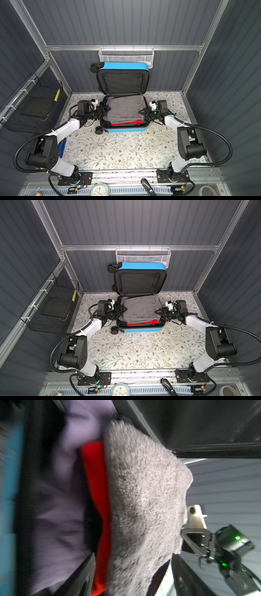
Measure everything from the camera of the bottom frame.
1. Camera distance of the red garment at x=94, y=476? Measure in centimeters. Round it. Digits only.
12
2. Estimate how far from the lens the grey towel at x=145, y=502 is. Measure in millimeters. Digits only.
123
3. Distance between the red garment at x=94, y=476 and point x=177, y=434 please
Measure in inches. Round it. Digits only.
10
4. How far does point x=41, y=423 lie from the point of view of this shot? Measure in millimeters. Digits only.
81
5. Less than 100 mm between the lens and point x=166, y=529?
nope
